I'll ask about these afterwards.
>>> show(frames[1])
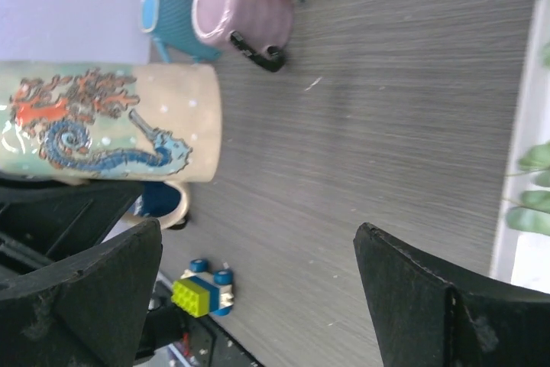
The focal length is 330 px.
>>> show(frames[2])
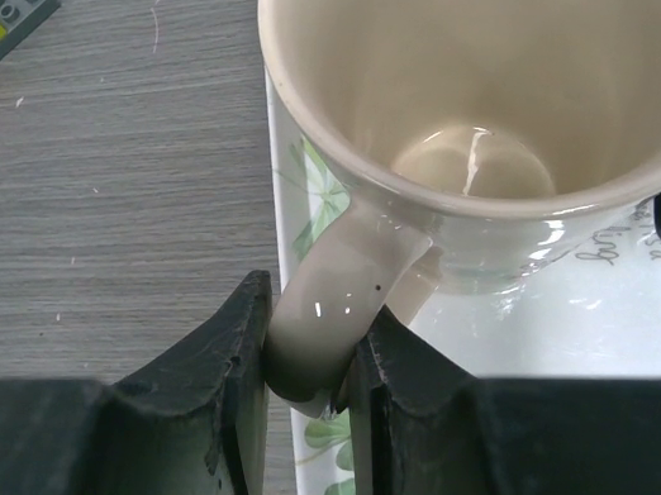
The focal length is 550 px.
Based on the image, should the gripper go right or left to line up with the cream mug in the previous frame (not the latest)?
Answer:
Left.
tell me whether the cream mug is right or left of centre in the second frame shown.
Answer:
Right.
